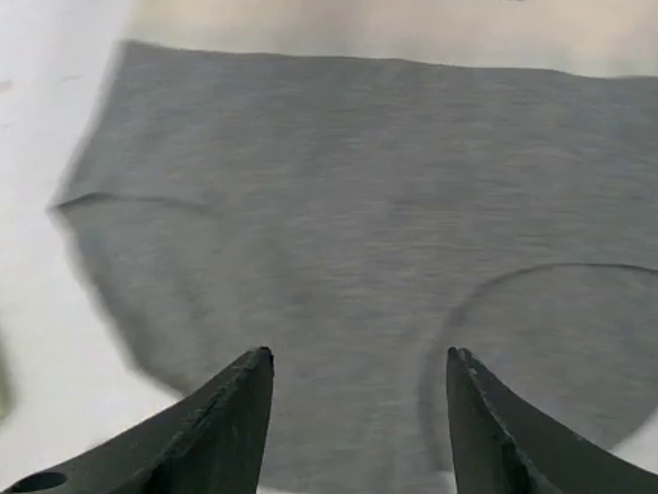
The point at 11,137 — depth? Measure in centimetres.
36.4 cm
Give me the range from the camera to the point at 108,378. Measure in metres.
0.328 m
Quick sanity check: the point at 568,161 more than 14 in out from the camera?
No
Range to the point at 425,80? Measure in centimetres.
29.1 cm
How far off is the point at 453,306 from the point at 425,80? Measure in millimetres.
111 mm
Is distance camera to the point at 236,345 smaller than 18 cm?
No
